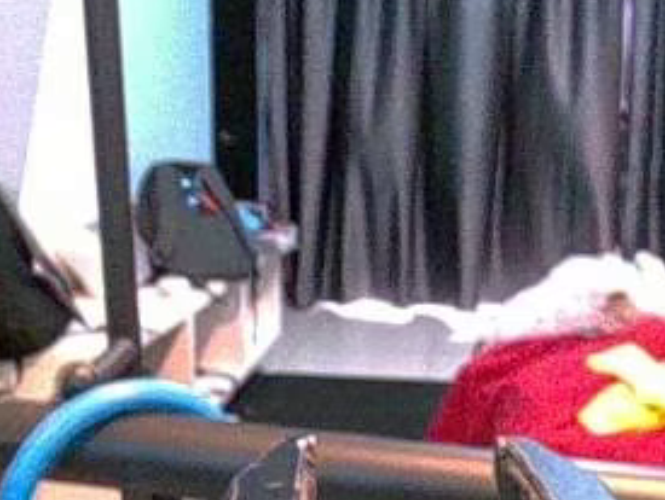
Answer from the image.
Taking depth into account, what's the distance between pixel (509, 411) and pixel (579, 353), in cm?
~18 centimetres
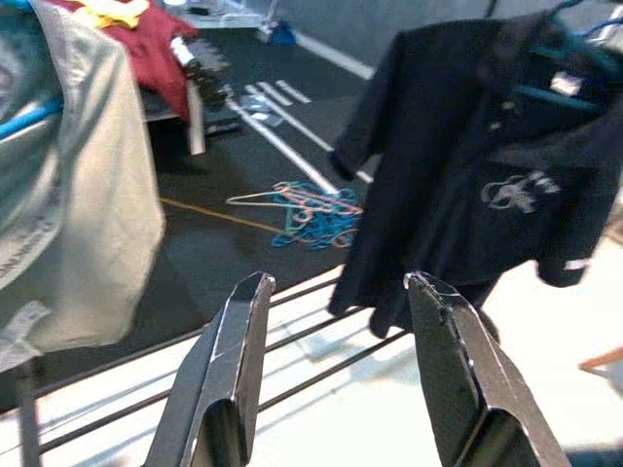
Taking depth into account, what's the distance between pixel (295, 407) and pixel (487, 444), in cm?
~90 centimetres
